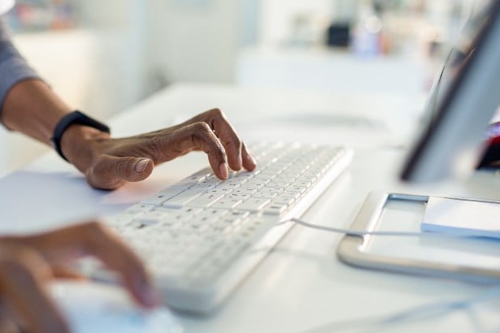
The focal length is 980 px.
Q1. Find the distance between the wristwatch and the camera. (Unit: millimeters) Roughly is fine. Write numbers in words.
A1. One thousand one hundred fifty-nine millimetres

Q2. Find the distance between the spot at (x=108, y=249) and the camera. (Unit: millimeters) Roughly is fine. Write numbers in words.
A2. Seven hundred ten millimetres

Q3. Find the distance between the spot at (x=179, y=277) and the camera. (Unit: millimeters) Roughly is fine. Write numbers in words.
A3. Seven hundred sixty millimetres

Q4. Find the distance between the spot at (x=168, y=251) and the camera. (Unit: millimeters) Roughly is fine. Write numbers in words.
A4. Seven hundred ninety-three millimetres

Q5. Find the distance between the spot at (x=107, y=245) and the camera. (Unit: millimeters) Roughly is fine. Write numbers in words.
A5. Seven hundred ten millimetres

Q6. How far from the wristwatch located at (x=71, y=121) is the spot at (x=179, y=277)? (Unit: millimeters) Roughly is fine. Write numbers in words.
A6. Four hundred forty-two millimetres

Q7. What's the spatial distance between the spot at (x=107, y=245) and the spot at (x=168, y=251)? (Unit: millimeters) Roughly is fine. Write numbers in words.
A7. Ninety-three millimetres

